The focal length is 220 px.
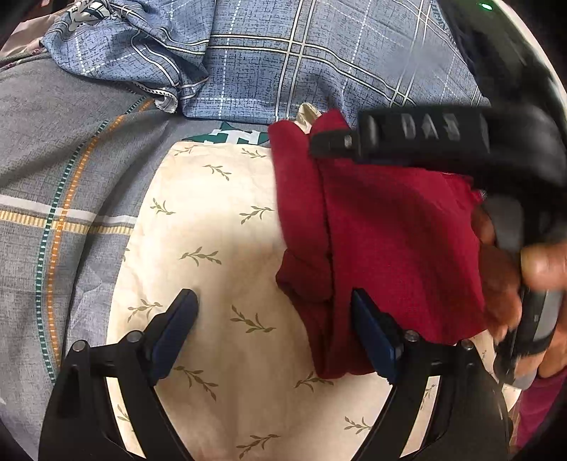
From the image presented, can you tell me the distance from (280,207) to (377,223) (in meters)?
0.067

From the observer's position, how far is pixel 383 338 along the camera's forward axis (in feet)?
0.231

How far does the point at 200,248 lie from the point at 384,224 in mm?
123

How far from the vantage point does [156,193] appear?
0.156 meters

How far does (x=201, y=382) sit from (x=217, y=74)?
0.993 ft

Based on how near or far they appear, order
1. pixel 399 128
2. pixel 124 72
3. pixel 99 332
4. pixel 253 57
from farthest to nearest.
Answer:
pixel 253 57
pixel 124 72
pixel 99 332
pixel 399 128

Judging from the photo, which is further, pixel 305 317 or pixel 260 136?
pixel 260 136

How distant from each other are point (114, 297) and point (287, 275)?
112 millimetres

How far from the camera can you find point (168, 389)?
3.33 inches

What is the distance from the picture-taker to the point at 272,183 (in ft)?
0.587

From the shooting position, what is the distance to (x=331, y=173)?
0.147 metres

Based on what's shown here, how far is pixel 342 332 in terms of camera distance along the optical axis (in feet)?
0.337

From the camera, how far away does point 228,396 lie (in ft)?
0.299

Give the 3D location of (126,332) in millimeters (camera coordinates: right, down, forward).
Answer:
(-87, 59, 98)

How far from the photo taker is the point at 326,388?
0.104m

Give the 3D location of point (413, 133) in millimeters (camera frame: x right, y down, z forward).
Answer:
(54, -38, 66)

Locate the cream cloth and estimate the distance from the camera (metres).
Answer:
(212,231), 0.144 metres

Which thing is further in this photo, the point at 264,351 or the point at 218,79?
the point at 218,79
